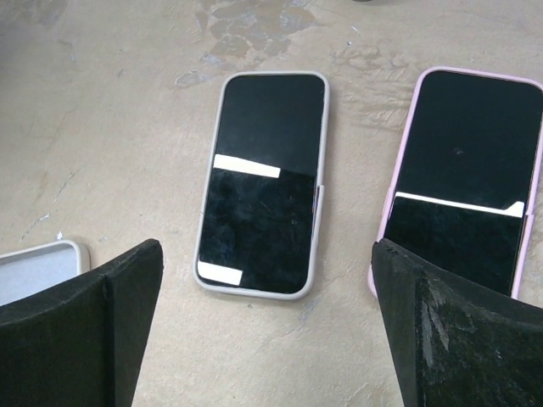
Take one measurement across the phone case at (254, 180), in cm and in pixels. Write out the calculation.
Physical span ≈ 7.7 cm
Edges: (206, 175), (324, 189)
Span in the image = sqrt((324 - 206)^2 + (189 - 175)^2) = 119 px
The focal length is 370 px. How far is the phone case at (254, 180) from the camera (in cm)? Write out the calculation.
Depth = focal length * physical span / span in the image = 370 * 7.7 / 119 = 23.9 cm
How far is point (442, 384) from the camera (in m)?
0.091
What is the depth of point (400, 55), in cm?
25.0
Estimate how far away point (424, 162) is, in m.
0.215
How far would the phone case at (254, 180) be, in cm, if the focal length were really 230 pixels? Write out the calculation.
Depth = focal length * physical span / span in the image = 230 * 7.7 / 119 = 14.9 cm
